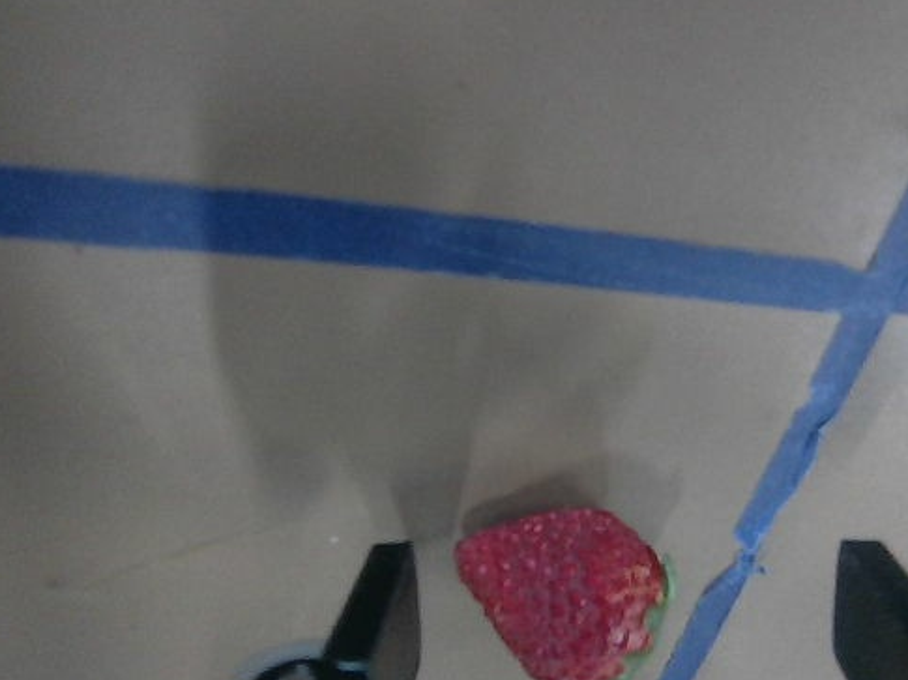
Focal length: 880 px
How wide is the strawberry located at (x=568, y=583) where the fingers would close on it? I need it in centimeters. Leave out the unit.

3

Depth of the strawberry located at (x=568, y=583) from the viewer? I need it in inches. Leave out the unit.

6

